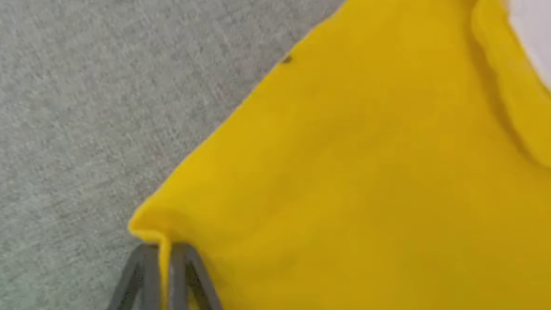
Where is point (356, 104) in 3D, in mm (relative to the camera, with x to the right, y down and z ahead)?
(17, -11, 111)

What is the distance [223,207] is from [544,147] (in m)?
0.070

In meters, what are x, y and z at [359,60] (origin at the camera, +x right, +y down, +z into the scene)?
(0.018, -0.022, 0.115)

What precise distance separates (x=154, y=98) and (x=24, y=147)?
0.109 ft

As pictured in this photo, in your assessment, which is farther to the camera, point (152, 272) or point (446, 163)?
point (446, 163)

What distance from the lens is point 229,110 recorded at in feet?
0.370

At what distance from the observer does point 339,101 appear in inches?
4.36

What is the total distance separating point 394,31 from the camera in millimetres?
118

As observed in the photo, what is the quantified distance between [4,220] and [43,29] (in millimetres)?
51

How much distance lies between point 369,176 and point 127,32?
6.8 centimetres

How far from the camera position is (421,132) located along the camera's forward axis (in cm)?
11.2

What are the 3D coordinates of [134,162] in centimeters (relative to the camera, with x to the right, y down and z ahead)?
(-3.3, 0.2, 10.5)

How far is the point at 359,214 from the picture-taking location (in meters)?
0.104

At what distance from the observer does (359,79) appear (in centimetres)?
11.3

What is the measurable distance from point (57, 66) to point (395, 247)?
90 mm

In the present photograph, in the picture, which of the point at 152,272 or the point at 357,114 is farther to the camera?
the point at 357,114

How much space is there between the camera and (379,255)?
4.02 inches

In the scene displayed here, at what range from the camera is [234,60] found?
0.117 meters

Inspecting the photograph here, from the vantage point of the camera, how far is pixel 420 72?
0.116 meters

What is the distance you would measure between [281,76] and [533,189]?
5.9 cm
